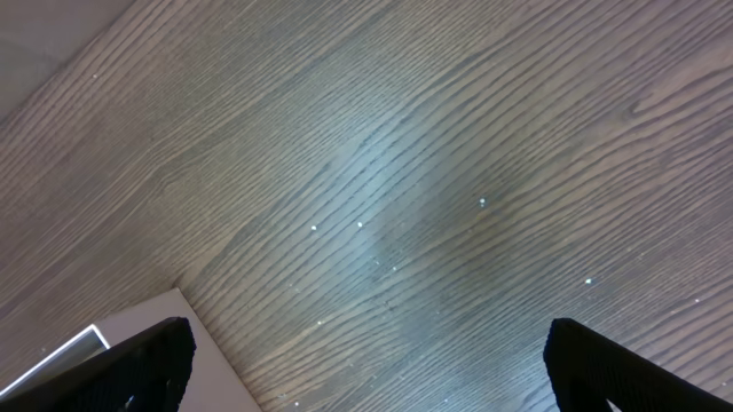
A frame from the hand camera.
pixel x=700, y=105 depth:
31.0 cm
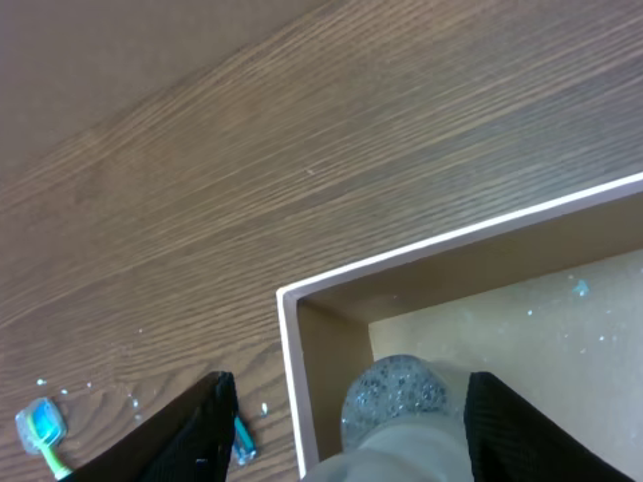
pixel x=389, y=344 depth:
24.7 cm
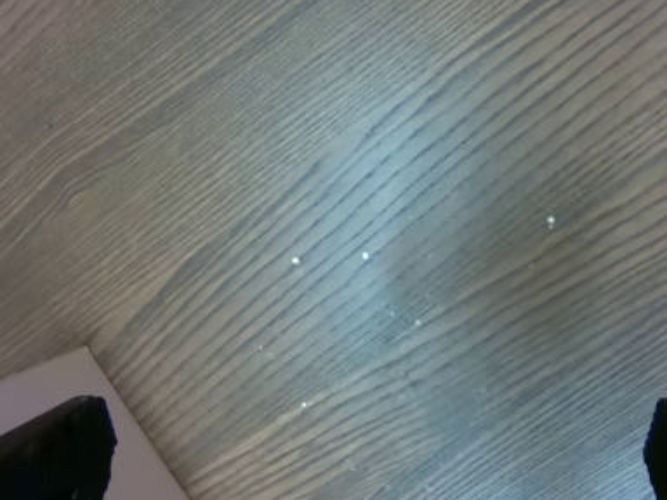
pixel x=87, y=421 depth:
9.4 cm
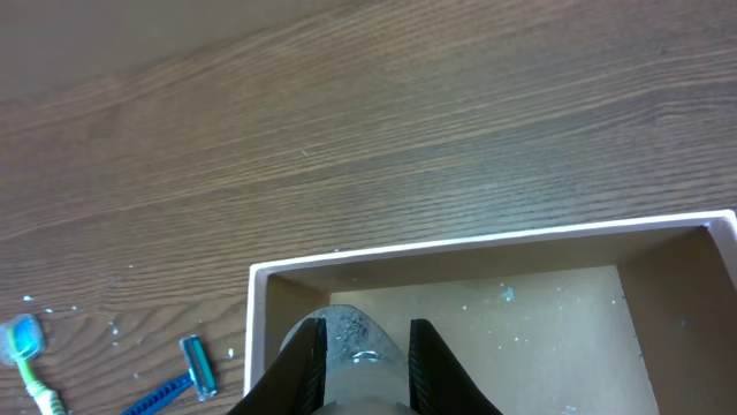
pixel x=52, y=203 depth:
35.3 cm
